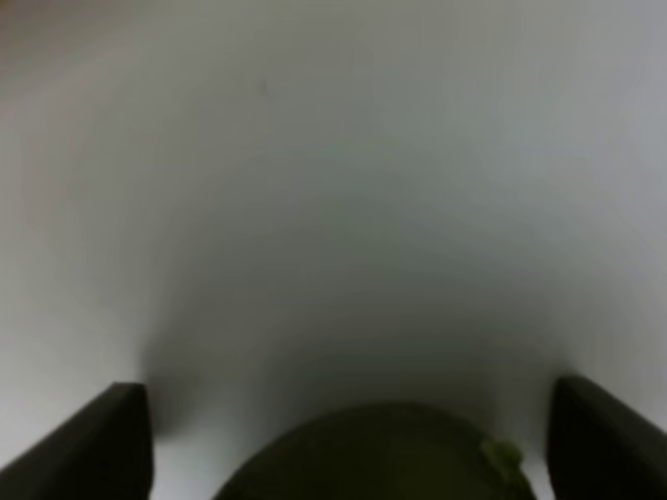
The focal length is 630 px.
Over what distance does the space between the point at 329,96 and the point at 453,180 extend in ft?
0.088

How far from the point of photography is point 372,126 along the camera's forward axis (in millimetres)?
110

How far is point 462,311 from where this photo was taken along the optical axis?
0.120 metres

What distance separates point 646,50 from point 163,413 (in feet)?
0.362

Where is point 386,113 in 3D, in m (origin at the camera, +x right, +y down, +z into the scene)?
(0.010, -0.025, 0.109)

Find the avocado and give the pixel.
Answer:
(379, 452)

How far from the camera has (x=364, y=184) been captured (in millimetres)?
113

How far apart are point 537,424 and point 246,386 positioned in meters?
0.058

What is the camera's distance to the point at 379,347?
122 mm

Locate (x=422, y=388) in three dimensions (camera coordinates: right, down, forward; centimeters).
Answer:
(1.8, 2.6, 12.3)

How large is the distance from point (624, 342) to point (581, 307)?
0.012m

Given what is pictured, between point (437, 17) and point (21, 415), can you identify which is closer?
point (437, 17)

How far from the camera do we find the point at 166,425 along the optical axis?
4.95 inches

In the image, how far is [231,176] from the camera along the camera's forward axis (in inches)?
4.41

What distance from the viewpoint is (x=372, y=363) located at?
0.402ft

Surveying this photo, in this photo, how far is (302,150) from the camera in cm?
11.1

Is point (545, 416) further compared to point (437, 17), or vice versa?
point (545, 416)
